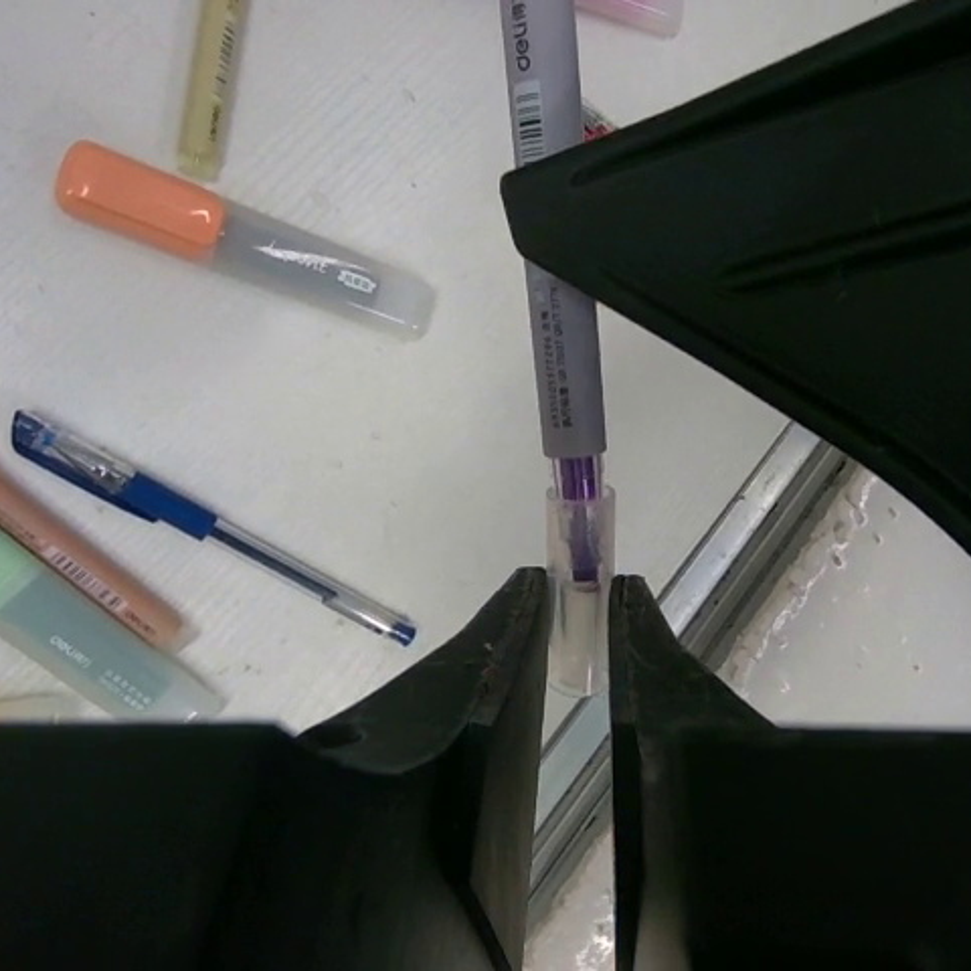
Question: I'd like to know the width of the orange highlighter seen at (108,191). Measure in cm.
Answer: roughly 2.1 centimeters

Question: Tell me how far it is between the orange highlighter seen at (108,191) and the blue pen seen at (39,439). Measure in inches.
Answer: Somewhere around 3.1 inches.

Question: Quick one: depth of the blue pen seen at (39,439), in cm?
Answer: About 24.2 centimeters from the camera.

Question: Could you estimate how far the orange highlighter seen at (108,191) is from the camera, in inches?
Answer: It's about 9.3 inches away.

